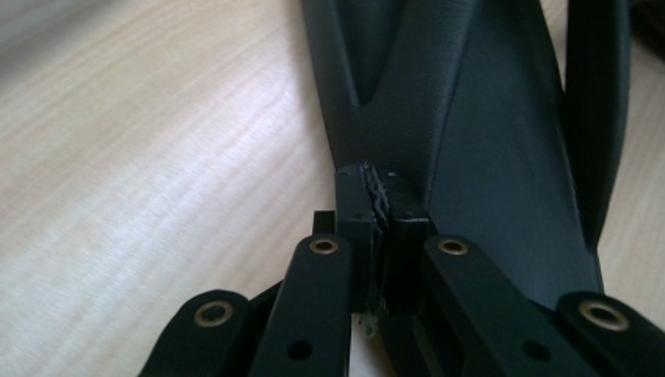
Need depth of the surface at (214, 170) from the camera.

12.6 centimeters

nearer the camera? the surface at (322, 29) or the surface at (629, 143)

The surface at (322, 29)

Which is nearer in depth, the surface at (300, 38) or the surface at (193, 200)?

The surface at (193, 200)

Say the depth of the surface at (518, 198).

14.9 centimeters

